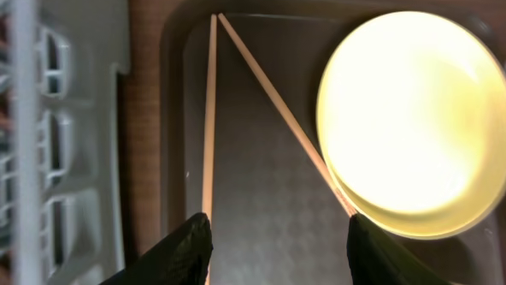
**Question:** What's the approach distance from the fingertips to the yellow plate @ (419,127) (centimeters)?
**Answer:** Estimated 15.3 cm.

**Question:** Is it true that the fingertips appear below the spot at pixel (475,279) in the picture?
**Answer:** No.

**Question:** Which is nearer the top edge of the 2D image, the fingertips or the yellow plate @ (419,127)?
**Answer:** The yellow plate @ (419,127) is closer to the top edge than the fingertips.

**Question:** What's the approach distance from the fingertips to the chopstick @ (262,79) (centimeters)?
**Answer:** Estimated 15.1 cm.

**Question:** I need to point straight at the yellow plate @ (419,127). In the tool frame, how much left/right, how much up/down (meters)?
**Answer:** Shift 0.129 m right and 0.034 m down.

